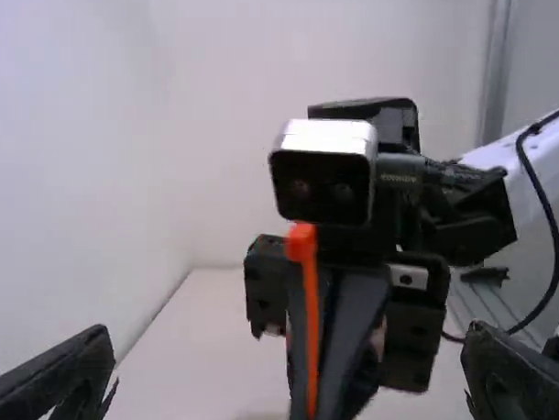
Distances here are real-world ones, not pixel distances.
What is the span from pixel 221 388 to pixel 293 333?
55.0 centimetres

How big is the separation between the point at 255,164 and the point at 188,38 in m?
0.34

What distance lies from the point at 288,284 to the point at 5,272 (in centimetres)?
49.8

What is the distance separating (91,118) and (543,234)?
1.02 metres

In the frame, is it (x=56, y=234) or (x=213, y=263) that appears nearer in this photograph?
(x=56, y=234)

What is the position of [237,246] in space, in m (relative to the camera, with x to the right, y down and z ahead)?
(-0.119, 0.104, 1.031)

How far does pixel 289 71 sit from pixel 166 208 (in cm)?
46.6

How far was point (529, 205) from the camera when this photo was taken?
0.881 feet

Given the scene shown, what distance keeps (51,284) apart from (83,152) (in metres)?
0.23

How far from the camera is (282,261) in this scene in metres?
0.18

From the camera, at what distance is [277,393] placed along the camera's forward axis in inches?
23.51

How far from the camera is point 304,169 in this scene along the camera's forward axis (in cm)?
15.1

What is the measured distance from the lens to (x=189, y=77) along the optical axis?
0.89m

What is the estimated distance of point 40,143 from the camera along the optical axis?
21.79 inches

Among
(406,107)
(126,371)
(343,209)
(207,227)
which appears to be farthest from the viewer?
(207,227)

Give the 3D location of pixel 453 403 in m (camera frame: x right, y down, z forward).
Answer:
(0.273, 0.304, 0.551)

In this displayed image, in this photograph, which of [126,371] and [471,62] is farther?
[471,62]

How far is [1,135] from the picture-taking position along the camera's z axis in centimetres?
49.0

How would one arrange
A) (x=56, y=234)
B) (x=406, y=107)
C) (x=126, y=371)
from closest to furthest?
(x=406, y=107) → (x=56, y=234) → (x=126, y=371)

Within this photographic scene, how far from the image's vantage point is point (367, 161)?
0.14 metres

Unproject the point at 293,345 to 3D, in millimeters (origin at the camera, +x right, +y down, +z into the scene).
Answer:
(6, 53, 141)

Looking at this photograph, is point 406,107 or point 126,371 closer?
point 406,107

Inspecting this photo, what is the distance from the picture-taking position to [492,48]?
0.75 meters
